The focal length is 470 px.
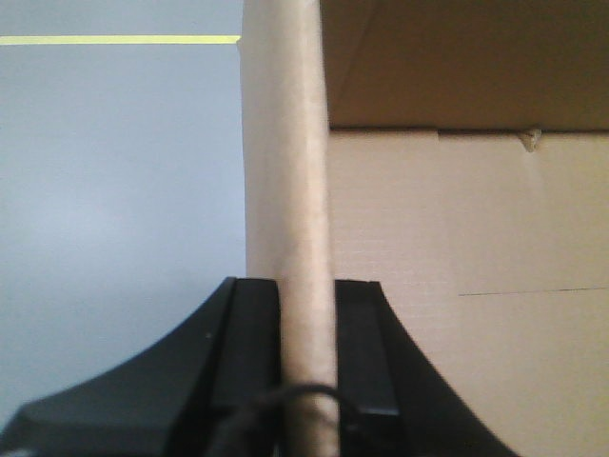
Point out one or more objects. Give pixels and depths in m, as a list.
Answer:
- open box [476,237]: 0.332 m

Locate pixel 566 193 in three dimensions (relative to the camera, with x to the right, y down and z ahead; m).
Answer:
(0.204, -0.010, 0.354)

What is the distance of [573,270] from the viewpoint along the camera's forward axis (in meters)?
0.331

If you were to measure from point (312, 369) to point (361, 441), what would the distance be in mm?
15

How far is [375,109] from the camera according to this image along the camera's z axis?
0.323 m

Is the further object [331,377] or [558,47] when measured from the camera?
[558,47]

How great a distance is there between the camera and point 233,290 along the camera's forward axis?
10.3 cm

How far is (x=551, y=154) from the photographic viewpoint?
366 millimetres

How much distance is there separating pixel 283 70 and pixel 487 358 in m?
0.260

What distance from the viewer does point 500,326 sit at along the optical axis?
310mm

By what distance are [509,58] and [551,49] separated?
2.3cm

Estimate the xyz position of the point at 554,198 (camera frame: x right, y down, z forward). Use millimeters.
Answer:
(192, -7, 350)

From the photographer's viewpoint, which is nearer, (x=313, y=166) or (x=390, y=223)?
(x=313, y=166)

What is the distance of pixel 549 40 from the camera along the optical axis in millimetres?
265

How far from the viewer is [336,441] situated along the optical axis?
0.251 feet

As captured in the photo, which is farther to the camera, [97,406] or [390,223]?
[390,223]

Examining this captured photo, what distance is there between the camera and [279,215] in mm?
112

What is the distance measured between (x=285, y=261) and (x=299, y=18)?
0.057 metres
